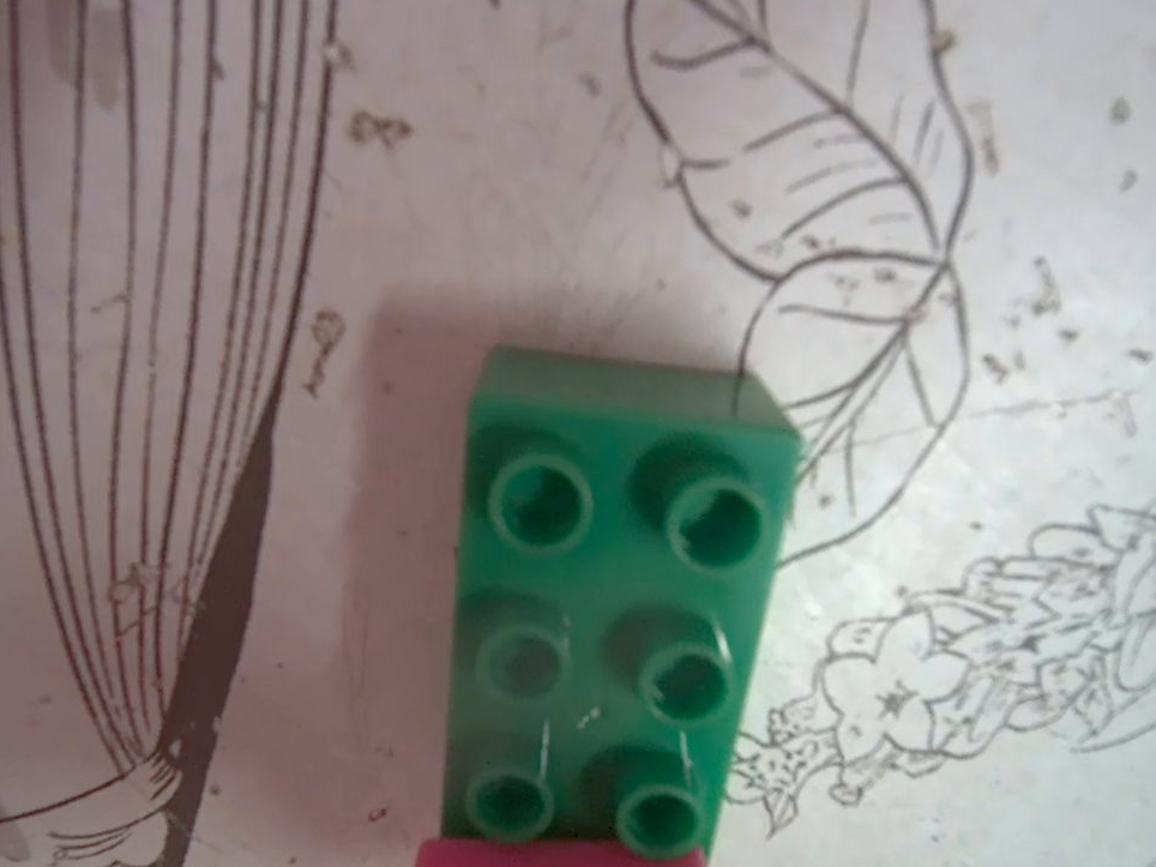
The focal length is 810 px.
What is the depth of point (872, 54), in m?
0.080
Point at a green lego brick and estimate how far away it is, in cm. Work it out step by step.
Pixel: (626, 468)
Endpoints: (457, 589), (762, 622)
Size in the image = √((762 - 457)² + (622 - 589)²) = 307 px
Physical size ≈ 3.1 cm
Depth = focal length × physical size / size in the image = 810 × 3.1 / 307 = 8.2 cm
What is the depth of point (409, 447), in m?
0.096
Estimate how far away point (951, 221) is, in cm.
8.5
